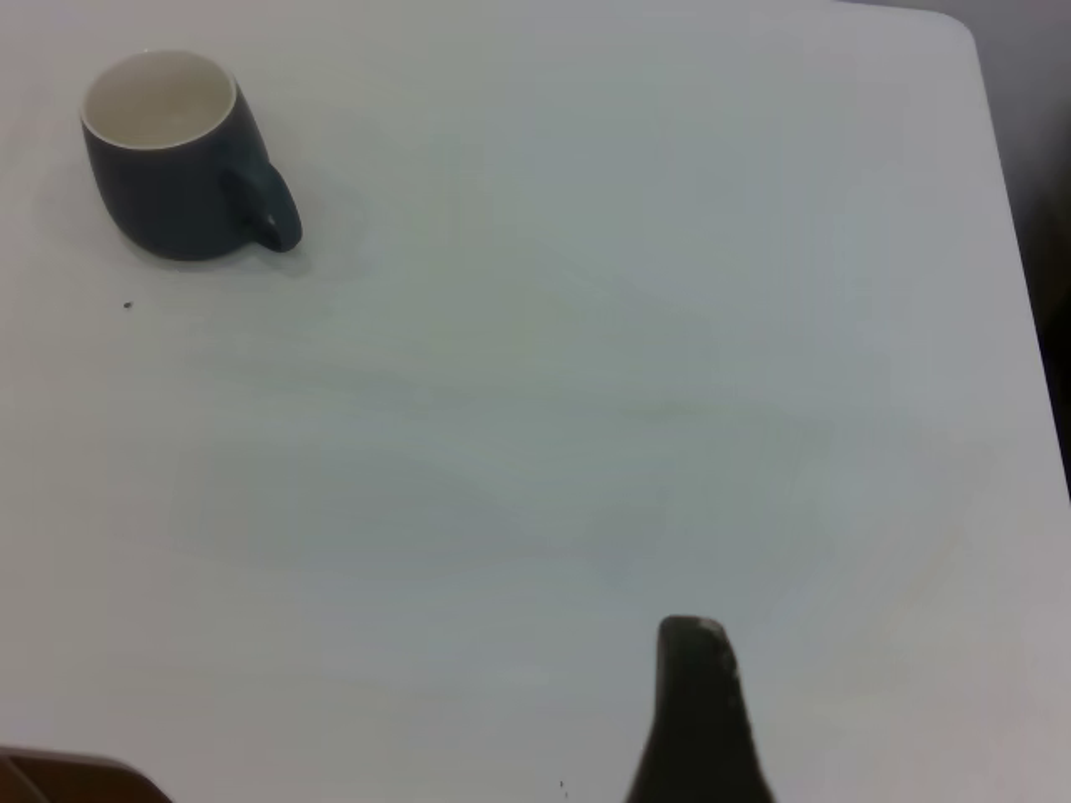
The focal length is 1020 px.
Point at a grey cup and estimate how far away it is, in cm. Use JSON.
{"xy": [169, 191], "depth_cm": 54.1}
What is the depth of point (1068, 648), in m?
0.492
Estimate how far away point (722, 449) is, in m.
0.544
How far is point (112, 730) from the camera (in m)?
0.460
